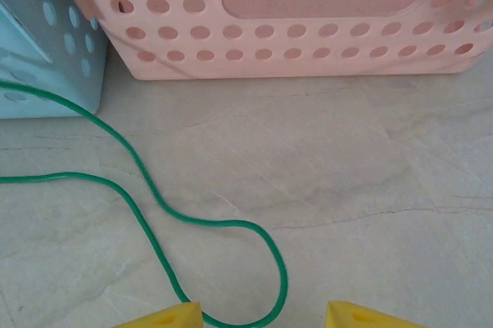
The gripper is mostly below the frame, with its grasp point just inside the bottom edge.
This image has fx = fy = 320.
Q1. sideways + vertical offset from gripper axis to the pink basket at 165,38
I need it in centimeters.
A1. left: 4.5 cm, up: 7.3 cm

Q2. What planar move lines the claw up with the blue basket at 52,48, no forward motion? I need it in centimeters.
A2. left: 8.4 cm, up: 7.0 cm

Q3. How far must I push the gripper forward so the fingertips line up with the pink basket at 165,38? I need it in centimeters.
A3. about 9.6 cm

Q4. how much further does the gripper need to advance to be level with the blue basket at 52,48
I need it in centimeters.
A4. about 7.2 cm

